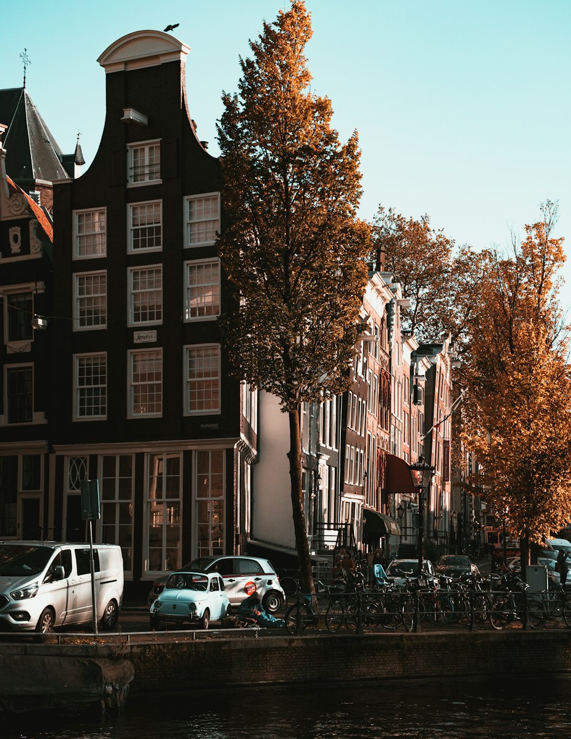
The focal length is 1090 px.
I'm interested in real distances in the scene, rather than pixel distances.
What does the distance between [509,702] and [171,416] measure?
62.3ft

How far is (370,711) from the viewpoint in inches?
823

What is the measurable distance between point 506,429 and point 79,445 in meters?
15.4

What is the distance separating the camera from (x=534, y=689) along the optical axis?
24.5 metres

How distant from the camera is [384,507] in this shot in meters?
63.1

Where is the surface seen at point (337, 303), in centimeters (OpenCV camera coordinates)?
(141, -178, 2964)

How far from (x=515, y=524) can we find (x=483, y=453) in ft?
8.35

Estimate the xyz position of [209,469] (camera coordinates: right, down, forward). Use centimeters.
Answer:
(-265, 349, 3801)

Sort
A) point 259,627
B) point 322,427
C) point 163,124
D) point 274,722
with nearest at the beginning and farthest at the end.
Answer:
point 274,722 → point 259,627 → point 163,124 → point 322,427

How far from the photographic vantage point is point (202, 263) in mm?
38917

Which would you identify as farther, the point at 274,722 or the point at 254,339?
the point at 254,339

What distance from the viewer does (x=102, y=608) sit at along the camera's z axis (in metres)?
25.5

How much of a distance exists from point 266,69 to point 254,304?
21.4 ft

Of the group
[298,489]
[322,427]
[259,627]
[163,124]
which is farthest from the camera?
[322,427]

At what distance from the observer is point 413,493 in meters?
71.6

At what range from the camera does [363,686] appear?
2362 cm

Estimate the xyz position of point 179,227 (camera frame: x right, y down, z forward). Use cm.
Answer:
(-380, -511, 3922)

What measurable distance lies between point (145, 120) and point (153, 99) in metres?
0.99

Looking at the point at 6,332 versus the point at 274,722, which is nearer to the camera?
the point at 274,722

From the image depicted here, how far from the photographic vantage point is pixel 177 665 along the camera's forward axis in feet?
71.0

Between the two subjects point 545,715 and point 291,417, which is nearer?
point 545,715

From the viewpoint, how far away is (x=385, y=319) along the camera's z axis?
61.9 m

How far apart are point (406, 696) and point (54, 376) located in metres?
22.2
